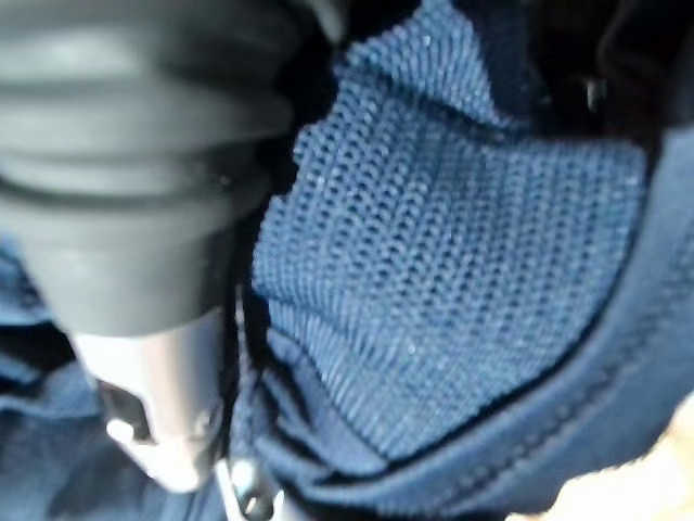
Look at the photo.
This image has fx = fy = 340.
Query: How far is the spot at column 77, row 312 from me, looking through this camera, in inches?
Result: 2.5
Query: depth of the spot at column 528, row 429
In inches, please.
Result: 2.8
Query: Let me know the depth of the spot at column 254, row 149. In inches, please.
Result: 2.4
